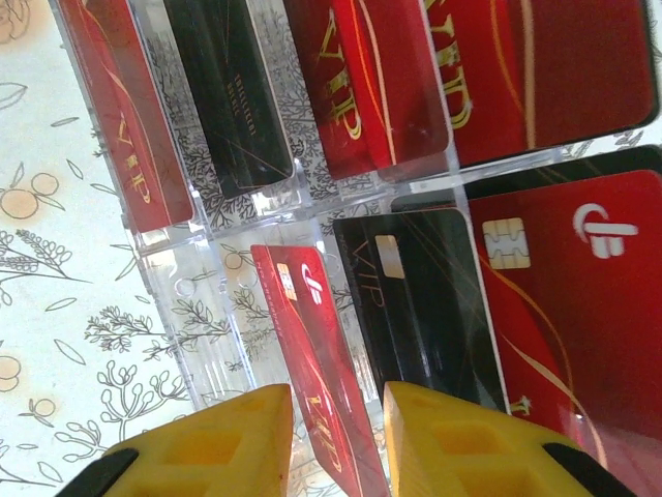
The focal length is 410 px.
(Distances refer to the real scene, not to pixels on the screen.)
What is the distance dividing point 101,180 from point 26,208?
0.089ft

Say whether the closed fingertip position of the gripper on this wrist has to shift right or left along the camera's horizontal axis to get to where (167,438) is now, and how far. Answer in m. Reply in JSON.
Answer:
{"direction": "left", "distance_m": 0.029}

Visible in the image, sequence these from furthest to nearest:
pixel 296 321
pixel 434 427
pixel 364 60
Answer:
pixel 296 321 > pixel 364 60 > pixel 434 427

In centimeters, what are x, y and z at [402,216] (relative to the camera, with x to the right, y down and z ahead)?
(1.6, -0.7, 9.4)

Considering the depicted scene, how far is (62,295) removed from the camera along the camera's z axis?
0.487 ft

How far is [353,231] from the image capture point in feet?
0.364

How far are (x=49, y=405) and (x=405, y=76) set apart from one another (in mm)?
169

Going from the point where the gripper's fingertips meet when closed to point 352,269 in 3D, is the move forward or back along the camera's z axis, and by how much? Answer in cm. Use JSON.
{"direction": "forward", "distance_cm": 2.3}

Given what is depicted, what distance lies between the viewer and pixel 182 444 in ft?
0.220

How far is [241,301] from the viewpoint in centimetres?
16.3

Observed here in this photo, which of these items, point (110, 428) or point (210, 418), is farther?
point (110, 428)

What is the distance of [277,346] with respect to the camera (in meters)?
0.168

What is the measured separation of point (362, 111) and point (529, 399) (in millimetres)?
79

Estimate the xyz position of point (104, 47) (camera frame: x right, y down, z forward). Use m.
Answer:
(-0.067, -0.059, 0.118)

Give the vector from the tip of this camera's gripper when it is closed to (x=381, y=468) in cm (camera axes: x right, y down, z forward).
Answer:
(1.1, 2.3, 1.4)

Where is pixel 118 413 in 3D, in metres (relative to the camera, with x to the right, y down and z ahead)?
(-0.085, 0.065, 0.157)

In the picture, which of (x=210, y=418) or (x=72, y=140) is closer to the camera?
(x=210, y=418)

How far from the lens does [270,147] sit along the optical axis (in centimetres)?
9.8

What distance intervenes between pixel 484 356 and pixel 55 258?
149mm

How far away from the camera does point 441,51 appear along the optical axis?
83 millimetres

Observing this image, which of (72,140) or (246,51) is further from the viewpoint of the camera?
(72,140)

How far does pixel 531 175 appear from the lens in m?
0.080

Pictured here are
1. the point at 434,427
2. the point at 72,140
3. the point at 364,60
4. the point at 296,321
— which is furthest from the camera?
the point at 72,140

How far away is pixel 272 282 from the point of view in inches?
4.99

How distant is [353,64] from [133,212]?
0.313ft

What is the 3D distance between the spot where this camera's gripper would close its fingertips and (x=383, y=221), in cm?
4.4
